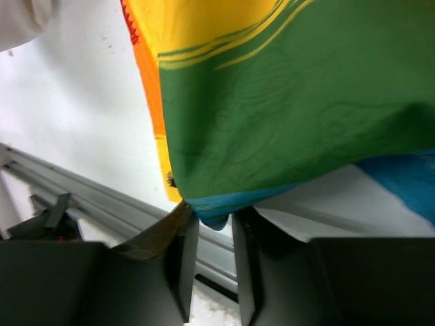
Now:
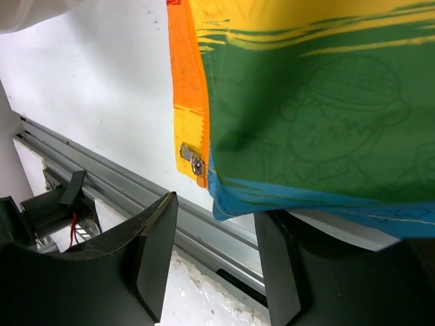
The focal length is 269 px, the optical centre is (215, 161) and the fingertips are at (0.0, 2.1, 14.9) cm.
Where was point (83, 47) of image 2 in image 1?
[54, 74]
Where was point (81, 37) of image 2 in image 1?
[52, 65]
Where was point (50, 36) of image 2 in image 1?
[25, 67]
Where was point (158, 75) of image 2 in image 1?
[119, 94]
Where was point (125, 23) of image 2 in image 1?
[86, 49]
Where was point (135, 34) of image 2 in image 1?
[95, 58]
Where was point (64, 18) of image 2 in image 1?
[35, 50]
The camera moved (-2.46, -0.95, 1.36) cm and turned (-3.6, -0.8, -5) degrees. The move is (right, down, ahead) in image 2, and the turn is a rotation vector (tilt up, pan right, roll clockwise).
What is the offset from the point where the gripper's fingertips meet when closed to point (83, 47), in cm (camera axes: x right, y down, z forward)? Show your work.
Same point in image 1: (54, 74)
Lens distortion: small
With the camera's turn undone = (54, 74) rotated by (3.6, 0.8, 5) degrees = (64, 42)
Shift in x = 64 − 83 = -19 px
Pixels from centre = 64 − 215 = -151 px
Depth = (focal length × move right − pixels from centre × move ahead) / shift = (269 × (-2.46) − (-151) × 1.36) / (-19) = (-661.74 − (-205.36)) / (-19) = -456.38 / (-19) = 24.0 cm
Right of the camera ≈ -12.0 cm
Down from the camera ≈ -10.4 cm
Offset = (right, down, depth) − fingertips = (-12.0, -10.4, 24.0) − (0.0, 2.1, 14.9) = (-12.0, -12.5, 9.1) cm
Is that point where the fingertips would close? no
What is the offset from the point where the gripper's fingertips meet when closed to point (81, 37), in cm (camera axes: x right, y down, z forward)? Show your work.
Same point in image 1: (52, 65)
Lens distortion: small, but the point shifts too little to triangulate reliably
Estimated depth ≈ 22.9 cm
Right of the camera ≈ -11.5 cm
Down from the camera ≈ -10.8 cm
Offset = (right, down, depth) − fingertips = (-11.5, -10.8, 22.9) − (0.0, 2.1, 14.9) = (-11.5, -12.9, 8.0) cm
Is that point where the fingertips would close? no
